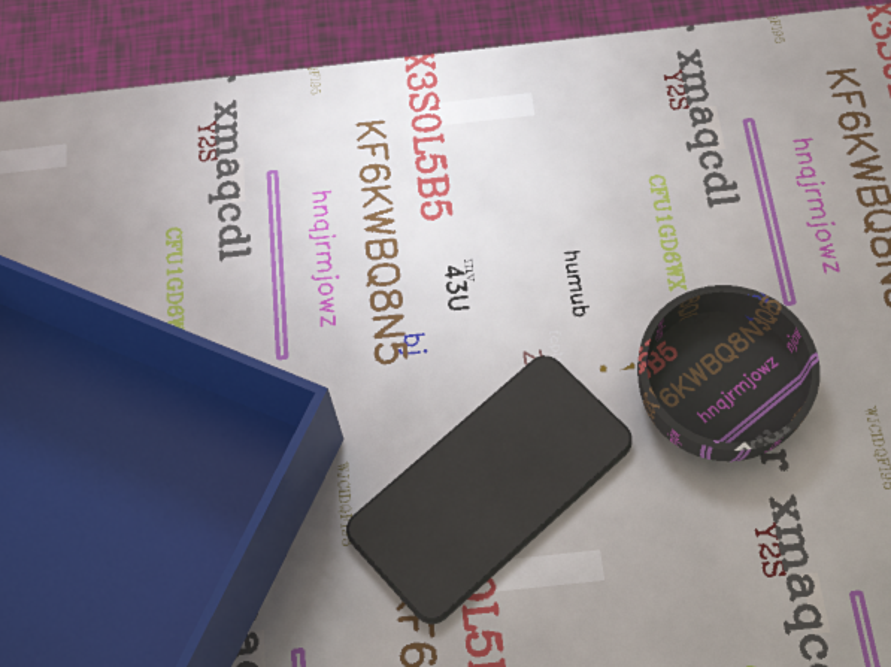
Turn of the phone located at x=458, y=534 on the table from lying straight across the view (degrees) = 42
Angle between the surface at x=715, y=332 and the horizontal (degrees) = 0
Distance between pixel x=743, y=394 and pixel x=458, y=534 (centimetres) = 18
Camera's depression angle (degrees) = 66
